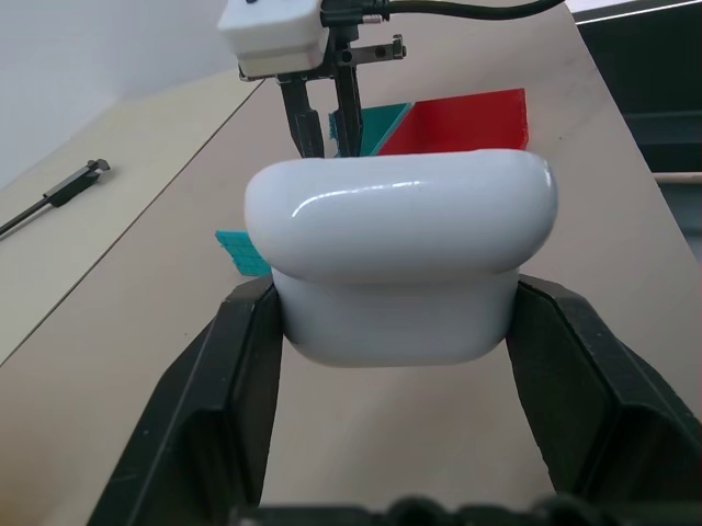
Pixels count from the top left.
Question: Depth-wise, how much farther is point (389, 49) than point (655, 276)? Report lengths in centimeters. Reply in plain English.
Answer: Along the optical axis, point (389, 49) is offset behind point (655, 276) by 8.0 centimeters.

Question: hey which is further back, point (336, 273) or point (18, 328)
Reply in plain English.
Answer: Checking point (336, 273) against point (18, 328), the farther from the camera turns out to be point (18, 328).

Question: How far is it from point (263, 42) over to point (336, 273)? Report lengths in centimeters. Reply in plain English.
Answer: The distance separating point (263, 42) and point (336, 273) is roughly 15.2 centimeters.

